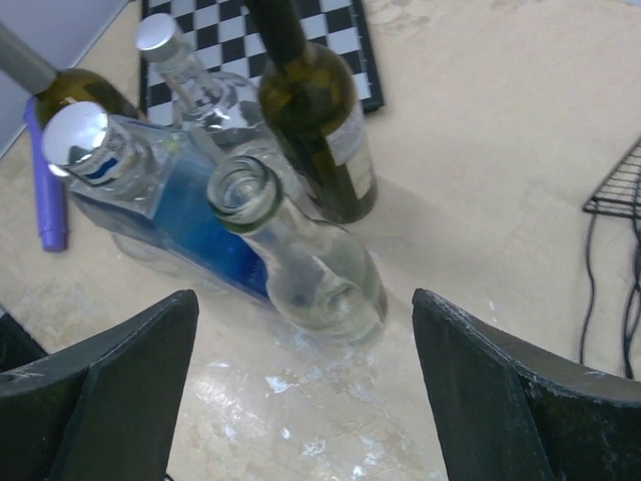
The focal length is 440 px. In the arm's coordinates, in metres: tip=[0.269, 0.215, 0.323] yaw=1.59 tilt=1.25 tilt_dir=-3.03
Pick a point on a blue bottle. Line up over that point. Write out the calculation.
Blue bottle: pixel (134, 164)
Where the gripper would land: (385, 400)
Error right in the image ~ -0.084 m
Error up in the image ~ 0.084 m
Image right, in the arm's axes = (cos(yaw), sin(yaw)) = (cos(1.59), sin(1.59)) = (-0.019, 1.000)
Image up, in the arm's axes = (-sin(yaw), cos(yaw)) = (-1.000, -0.019)
Move = error right * image right + error up * image up = -0.084 * (-0.019, 1.000) + 0.084 * (-1.000, -0.019) = (-0.082, -0.086) m
New position = tip + move = (0.269, 0.215) + (-0.082, -0.086) = (0.187, 0.129) m
Distance to move = sqrt((-0.082)**2 + (-0.086)**2) = 0.119 m
Lined up already (within 0.02 m)? 0.119 >= 0.02, so no
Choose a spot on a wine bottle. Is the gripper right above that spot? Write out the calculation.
Wine bottle: pixel (60, 87)
Where the gripper would land: (385, 400)
Error right in the image ~ -0.219 m
Error up in the image ~ 0.221 m
Image right, in the arm's axes = (cos(yaw), sin(yaw)) = (cos(1.59), sin(1.59)) = (-0.019, 1.000)
Image up, in the arm's axes = (-sin(yaw), cos(yaw)) = (-1.000, -0.019)
Move = error right * image right + error up * image up = -0.219 * (-0.019, 1.000) + 0.221 * (-1.000, -0.019) = (-0.217, -0.223) m
New position = tip + move = (0.269, 0.215) + (-0.217, -0.223) = (0.052, -0.008) m
Distance to move = sqrt((-0.217)**2 + (-0.223)**2) = 0.311 m
Lined up (within 0.02 m)? 0.311 >= 0.02, so no
